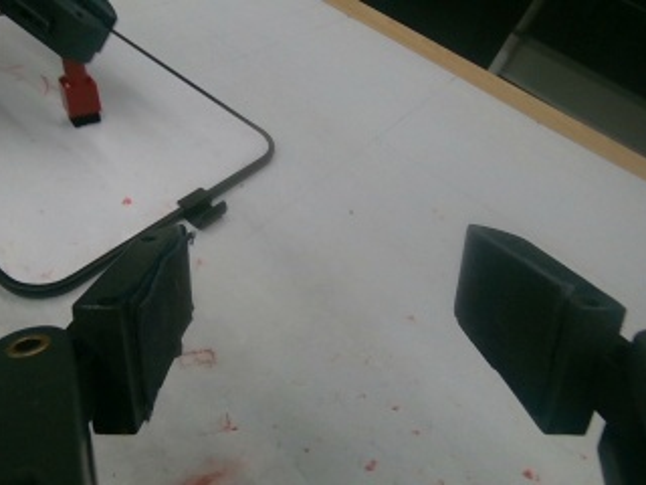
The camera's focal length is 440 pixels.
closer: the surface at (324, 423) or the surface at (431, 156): surface at (324, 423)
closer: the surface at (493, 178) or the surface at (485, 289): surface at (485, 289)
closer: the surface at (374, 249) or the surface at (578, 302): surface at (578, 302)
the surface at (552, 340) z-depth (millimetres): 75
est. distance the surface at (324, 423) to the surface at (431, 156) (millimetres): 203
